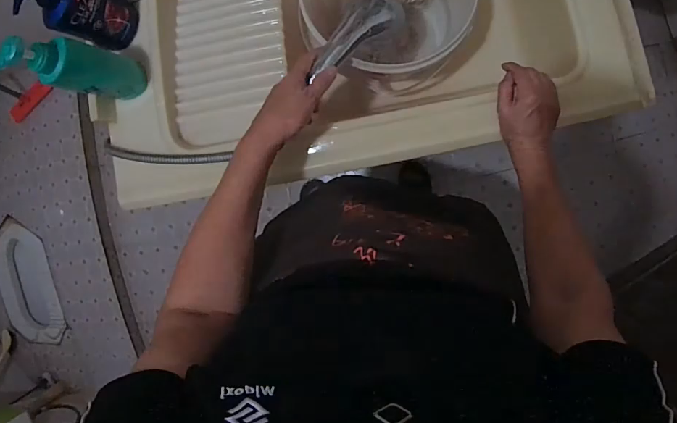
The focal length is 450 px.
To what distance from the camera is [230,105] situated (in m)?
0.646

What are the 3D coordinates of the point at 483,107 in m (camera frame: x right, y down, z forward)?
(0.234, -0.164, 0.679)

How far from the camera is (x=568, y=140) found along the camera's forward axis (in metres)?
1.234

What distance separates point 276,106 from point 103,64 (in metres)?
0.268

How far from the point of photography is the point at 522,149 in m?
0.512

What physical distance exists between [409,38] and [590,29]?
0.296m

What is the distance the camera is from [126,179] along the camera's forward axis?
0.625 metres

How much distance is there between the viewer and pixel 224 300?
1.336 ft

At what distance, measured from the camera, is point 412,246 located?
1.427ft

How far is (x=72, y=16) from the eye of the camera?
45.9 cm

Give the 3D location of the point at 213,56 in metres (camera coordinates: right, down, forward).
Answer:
(-0.199, -0.235, 0.646)

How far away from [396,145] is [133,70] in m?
0.411

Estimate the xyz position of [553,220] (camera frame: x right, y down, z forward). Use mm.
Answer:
(234, 17, 451)

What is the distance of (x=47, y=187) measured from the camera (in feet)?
4.532

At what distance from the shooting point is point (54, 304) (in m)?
1.403
